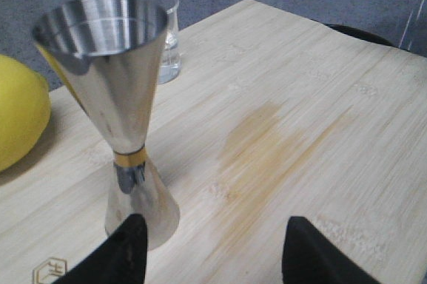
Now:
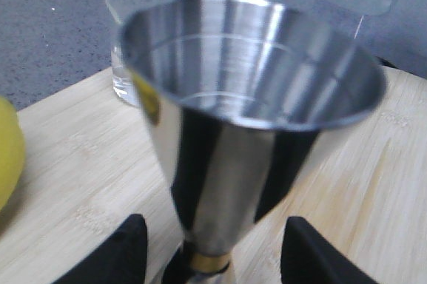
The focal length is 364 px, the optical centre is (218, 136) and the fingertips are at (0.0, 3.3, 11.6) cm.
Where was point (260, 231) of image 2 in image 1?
[211, 168]
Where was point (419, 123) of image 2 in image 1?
[388, 92]
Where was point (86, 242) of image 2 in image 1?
[87, 169]
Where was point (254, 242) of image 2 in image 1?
[204, 175]
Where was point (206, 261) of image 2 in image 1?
[122, 158]
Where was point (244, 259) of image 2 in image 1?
[193, 186]
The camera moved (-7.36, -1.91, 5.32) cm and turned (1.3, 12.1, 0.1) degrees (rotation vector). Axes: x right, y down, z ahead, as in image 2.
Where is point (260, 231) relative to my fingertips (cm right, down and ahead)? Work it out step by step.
Same point in image 1: (211, 168)
Lens distortion: small
Without the rotation = (211, 168) rotated by (-1.3, -12.1, -0.1) degrees = (133, 177)
Disparity in x = 133 - 260 = -127 px
Pixels from centre = 133 - 218 = -85 px
Depth = (focal length * move right - pixels from centre * move ahead) / disparity = (364 * (-7.36) - (-85) * 5.32) / (-127) = (-2679.04 - (-452.2)) / (-127) = -2226.84 / (-127) = 17.5 cm
Right of the camera = (x - centre x) * depth / focal length = (260 - 218) * 17.5 / 364 = 2.0 cm
Down from the camera = (y - centre y) * depth / focal length = (231 - 136) * 17.5 / 364 = 4.6 cm
Offset = (right, down, depth) - fingertips = (2.0, 4.6, 17.5) - (0.0, 3.3, 11.6) = (2.0, 1.3, 5.9) cm
Between the fingers? no
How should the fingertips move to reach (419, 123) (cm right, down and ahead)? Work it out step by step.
Same point in image 1: (388, 92)
Lens distortion: small
Without the rotation = (388, 92) rotated by (-1.3, -12.1, -0.1) degrees = (301, 103)
Disparity in x = 301 - 419 = -118 px
Pixels from centre = 301 - 218 = 83 px
Depth = (focal length * move right - pixels from centre * move ahead) / disparity = (364 * (-7.36) - 83 * 5.32) / (-118) = (-2679.04 - 441.56) / (-118) = -3120.6 / (-118) = 26.4 cm
Right of the camera ≈ 14.4 cm
Down from the camera ≈ -0.9 cm
Offset = (right, down, depth) - fingertips = (14.4, -0.9, 26.4) - (0.0, 3.3, 11.6) = (14.4, -4.2, 14.8) cm
Between the fingers? no
